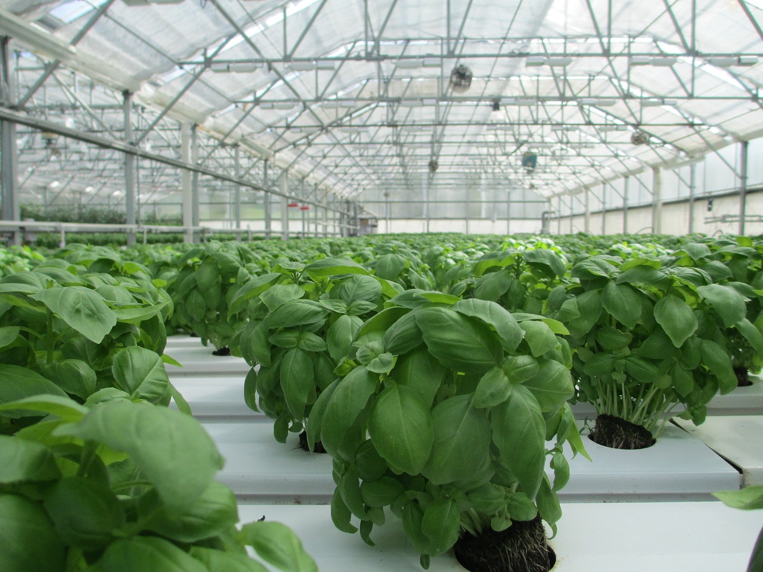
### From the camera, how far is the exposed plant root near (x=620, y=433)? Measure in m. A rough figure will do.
The camera is separated from the exposed plant root near (x=620, y=433) by 0.63m.

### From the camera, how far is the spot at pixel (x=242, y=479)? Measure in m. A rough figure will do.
The camera is separated from the spot at pixel (x=242, y=479) by 0.55m.

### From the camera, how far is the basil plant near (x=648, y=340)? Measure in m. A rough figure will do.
The camera is separated from the basil plant near (x=648, y=340) by 0.58m.

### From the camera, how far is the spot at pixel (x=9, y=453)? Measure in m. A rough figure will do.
The camera is separated from the spot at pixel (x=9, y=453) by 0.27m.

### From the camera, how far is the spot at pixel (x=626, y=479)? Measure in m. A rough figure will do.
The camera is separated from the spot at pixel (x=626, y=479) by 0.55m.

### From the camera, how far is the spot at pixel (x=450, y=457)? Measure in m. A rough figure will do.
The camera is separated from the spot at pixel (x=450, y=457) by 0.38m.

